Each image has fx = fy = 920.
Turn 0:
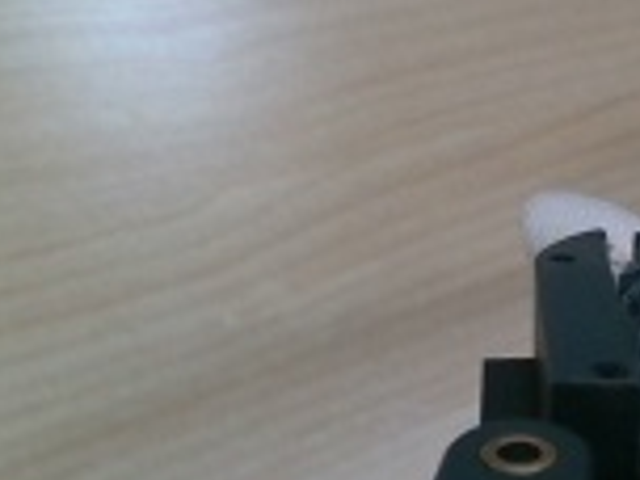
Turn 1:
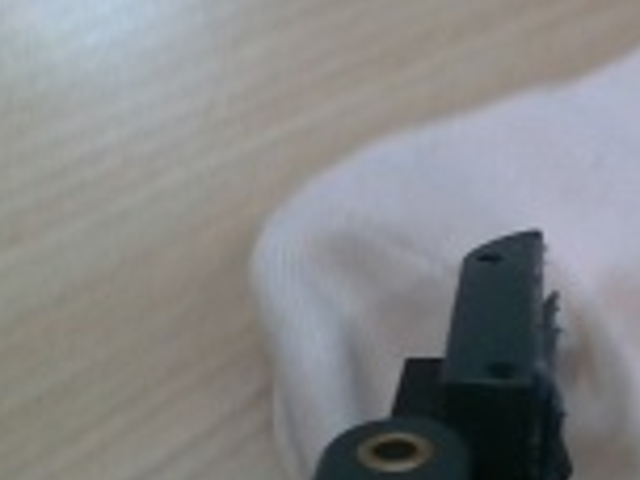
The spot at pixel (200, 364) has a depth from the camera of 132 millimetres.
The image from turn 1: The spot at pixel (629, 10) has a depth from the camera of 174 millimetres.
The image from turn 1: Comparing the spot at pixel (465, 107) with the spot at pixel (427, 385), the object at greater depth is the spot at pixel (465, 107).
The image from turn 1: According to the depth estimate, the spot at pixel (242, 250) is 143 millimetres from the camera.
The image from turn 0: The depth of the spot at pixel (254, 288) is 213 millimetres.
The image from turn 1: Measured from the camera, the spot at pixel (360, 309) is 118 millimetres away.
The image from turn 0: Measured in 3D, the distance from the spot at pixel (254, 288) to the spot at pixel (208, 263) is 12 millimetres.
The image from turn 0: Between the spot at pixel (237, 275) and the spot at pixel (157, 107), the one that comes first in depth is the spot at pixel (237, 275).
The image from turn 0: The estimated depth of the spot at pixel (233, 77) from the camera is 259 millimetres.
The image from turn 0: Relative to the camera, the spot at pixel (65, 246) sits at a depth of 218 millimetres.
